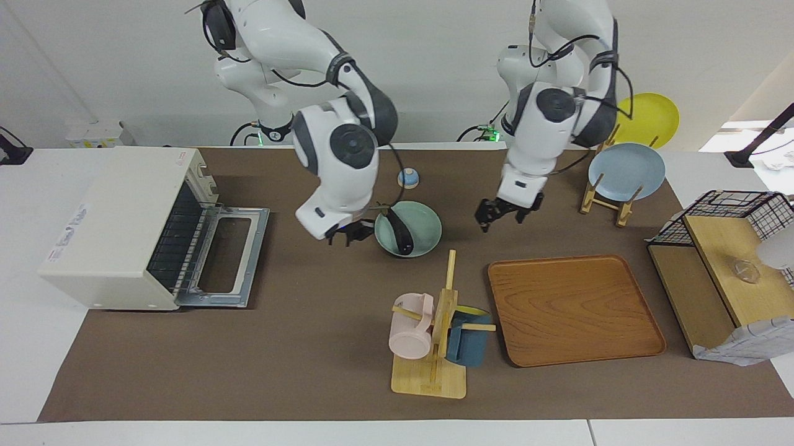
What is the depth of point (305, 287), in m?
0.954
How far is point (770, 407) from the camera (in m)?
0.816
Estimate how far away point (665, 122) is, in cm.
108.9
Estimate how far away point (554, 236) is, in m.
1.050
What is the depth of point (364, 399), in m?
0.805
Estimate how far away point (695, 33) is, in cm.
161.8
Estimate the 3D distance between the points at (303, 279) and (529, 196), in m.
0.582
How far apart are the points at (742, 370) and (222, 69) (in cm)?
149.2
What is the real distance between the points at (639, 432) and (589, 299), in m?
0.291
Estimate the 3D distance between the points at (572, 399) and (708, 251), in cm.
45.2
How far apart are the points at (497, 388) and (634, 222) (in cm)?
64.0
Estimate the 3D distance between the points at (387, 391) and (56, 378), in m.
0.708
